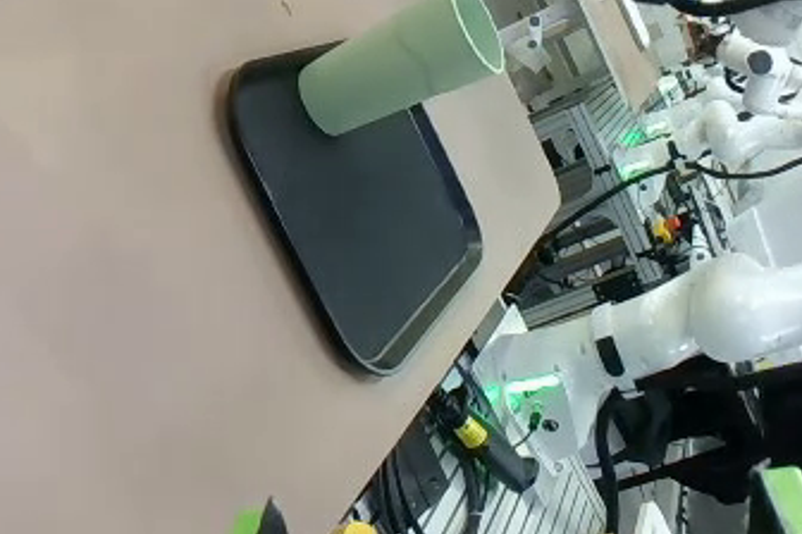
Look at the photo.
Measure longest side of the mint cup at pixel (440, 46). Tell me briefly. Around 171 mm long.
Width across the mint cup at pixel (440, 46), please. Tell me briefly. About 68 mm, judging by the image.
